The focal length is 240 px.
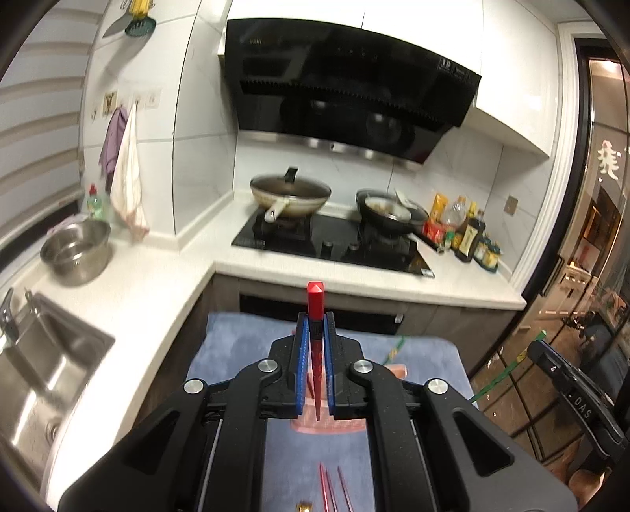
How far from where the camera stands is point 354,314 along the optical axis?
32.03 inches

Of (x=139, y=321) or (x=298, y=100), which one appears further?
(x=298, y=100)

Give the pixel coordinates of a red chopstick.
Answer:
(316, 299)

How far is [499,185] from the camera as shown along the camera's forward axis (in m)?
1.048

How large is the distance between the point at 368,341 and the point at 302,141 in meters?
0.870

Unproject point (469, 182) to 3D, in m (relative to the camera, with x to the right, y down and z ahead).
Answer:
(0.865, -0.409, 1.120)

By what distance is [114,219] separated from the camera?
2.104 feet

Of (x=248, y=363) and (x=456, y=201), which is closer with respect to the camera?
(x=248, y=363)

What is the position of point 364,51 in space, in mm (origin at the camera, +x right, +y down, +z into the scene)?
(155, -642, 550)

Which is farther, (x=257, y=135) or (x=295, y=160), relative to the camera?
(x=295, y=160)

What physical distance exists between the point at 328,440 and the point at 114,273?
27.78 inches

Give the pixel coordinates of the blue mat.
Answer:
[236, 346]

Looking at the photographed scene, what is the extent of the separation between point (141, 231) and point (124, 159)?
247 millimetres

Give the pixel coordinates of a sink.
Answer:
[43, 354]

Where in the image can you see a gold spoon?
(303, 506)

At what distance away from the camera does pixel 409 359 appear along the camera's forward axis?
21.97 inches

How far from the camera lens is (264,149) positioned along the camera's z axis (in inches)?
42.74

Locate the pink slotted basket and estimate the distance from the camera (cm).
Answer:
[327,427], 36.1 cm

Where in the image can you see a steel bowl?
(75,252)

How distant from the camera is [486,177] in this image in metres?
1.095

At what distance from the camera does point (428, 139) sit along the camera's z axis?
2.904ft

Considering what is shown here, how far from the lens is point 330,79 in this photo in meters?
0.654

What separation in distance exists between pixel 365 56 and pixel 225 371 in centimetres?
95.4
